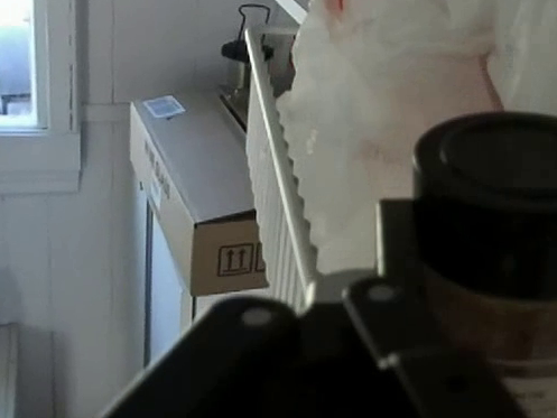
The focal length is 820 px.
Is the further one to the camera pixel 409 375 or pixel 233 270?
pixel 233 270

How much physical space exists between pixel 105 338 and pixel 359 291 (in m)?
1.77

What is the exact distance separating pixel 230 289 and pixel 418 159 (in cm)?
95.4

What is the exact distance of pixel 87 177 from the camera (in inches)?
64.01

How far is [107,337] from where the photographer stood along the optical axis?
183.2 cm

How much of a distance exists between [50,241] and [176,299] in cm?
58.6

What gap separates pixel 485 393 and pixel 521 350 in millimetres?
69

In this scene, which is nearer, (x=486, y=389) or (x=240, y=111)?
(x=486, y=389)

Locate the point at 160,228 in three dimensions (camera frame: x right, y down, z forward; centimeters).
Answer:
(-16.8, 2.6, 123.2)

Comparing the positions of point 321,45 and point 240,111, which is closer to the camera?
point 321,45

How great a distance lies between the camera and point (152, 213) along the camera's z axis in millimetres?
1304

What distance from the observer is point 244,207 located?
1.06 m

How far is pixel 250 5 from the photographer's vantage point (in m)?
1.41

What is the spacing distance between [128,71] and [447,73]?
4.312 feet

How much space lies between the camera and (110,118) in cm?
157.0

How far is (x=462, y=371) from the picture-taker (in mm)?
98

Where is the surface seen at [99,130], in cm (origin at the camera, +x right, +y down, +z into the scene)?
(-33.0, -14.9, 158.0)

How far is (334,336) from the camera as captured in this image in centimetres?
12.2

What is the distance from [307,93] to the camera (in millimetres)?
279

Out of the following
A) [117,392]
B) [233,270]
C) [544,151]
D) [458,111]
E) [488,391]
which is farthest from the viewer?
[117,392]

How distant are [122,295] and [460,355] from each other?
172.8 cm

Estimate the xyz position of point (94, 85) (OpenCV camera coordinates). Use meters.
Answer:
(-0.329, -0.225, 1.528)

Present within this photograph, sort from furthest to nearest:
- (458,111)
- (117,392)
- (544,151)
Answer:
(117,392), (458,111), (544,151)
